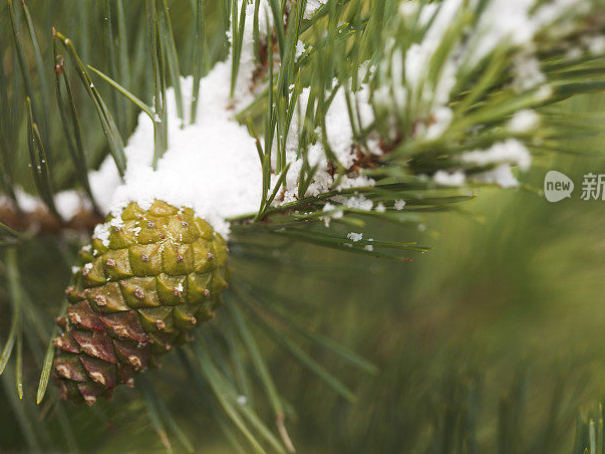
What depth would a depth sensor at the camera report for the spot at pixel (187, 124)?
177mm

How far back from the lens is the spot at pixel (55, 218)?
193mm

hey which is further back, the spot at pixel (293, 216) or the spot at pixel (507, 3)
the spot at pixel (293, 216)

